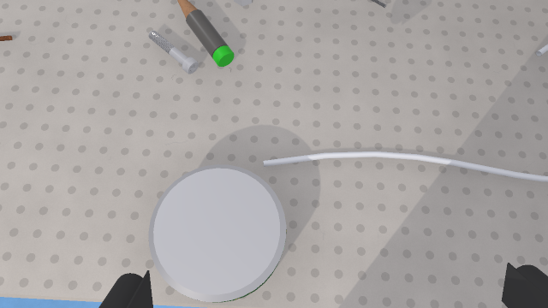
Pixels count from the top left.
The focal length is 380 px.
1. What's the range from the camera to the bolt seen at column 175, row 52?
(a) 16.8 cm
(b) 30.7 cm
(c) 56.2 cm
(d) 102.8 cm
b
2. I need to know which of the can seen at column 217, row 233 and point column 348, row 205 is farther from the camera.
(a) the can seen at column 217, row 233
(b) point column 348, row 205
b
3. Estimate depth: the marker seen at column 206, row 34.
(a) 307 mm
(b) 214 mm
a
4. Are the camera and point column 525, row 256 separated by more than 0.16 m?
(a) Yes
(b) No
a
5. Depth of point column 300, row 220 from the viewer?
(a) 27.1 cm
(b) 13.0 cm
a
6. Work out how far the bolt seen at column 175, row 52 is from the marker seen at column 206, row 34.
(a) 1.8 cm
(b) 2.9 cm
b
